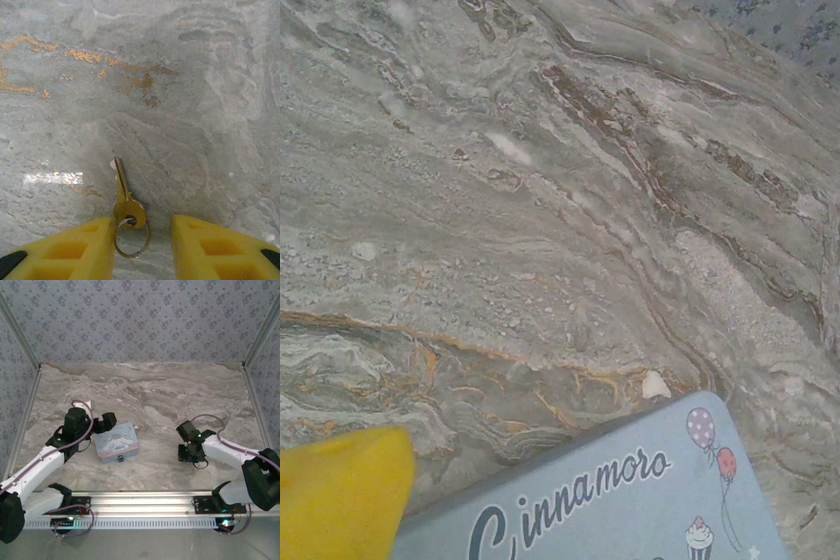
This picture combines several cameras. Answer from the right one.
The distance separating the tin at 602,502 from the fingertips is 0.083 m.
